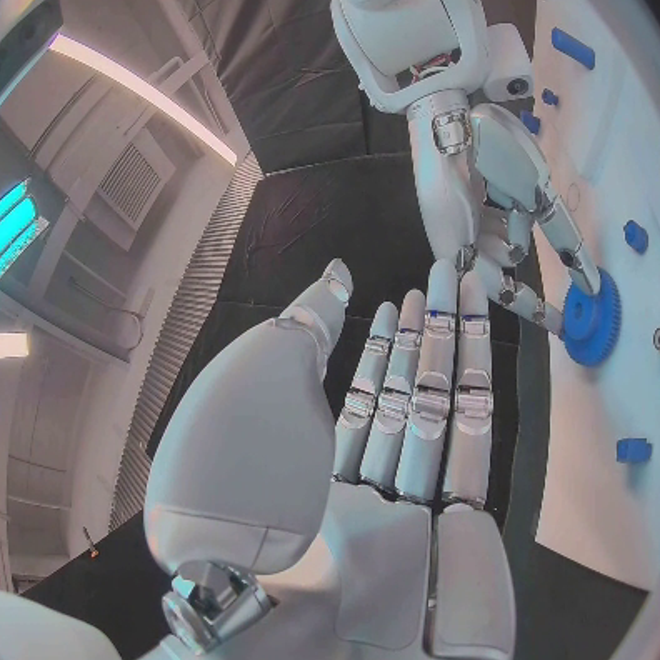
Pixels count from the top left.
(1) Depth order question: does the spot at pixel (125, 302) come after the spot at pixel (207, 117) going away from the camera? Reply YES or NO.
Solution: NO
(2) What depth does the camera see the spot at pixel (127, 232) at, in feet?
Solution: Estimated at 5.0 feet.
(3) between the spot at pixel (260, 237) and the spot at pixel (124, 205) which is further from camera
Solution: The farther one is the spot at pixel (124, 205).
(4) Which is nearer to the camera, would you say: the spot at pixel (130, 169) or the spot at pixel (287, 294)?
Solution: The spot at pixel (287, 294) is closest.
